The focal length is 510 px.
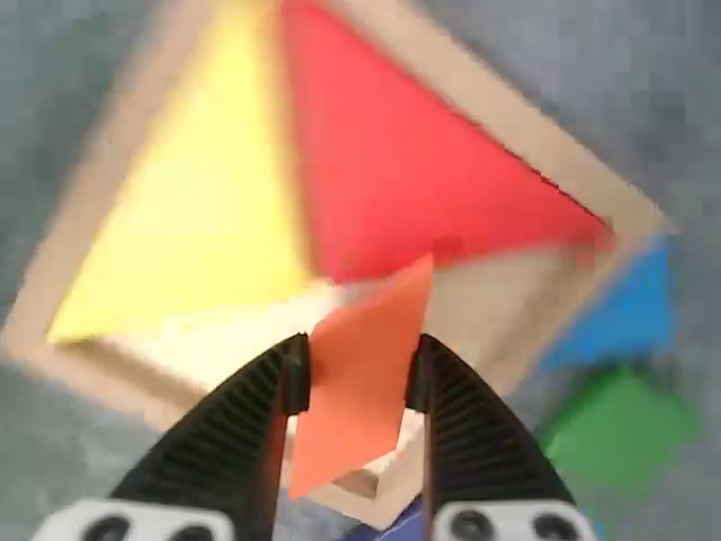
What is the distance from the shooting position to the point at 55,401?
148 millimetres

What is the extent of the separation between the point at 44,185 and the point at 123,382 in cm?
5.4

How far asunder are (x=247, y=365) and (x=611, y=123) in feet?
0.331

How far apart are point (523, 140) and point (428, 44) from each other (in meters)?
0.029

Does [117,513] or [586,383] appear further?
[586,383]

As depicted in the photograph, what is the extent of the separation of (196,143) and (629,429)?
0.137m

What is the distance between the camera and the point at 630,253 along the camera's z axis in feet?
0.407

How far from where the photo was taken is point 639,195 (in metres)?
0.119

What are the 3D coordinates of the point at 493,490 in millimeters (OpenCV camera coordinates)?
(19, 35, 80)

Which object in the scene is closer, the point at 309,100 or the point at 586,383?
the point at 309,100

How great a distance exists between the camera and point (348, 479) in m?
0.152

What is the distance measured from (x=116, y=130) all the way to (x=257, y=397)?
2.61 inches

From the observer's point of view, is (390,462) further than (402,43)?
Yes

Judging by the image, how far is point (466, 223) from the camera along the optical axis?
0.119 m

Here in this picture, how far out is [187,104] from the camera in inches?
4.31

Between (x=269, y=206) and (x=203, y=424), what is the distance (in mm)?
50

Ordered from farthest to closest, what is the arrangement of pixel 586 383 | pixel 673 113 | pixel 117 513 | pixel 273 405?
pixel 586 383, pixel 673 113, pixel 273 405, pixel 117 513

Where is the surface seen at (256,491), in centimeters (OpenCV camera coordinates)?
(-1.8, 3.4, 7.8)

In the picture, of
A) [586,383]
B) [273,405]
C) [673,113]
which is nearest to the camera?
[273,405]

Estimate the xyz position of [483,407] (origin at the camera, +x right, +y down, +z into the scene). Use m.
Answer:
(0.022, 0.027, 0.100)

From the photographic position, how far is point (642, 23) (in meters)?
0.114

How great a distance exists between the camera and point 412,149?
0.369ft

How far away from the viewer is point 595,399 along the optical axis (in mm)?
142
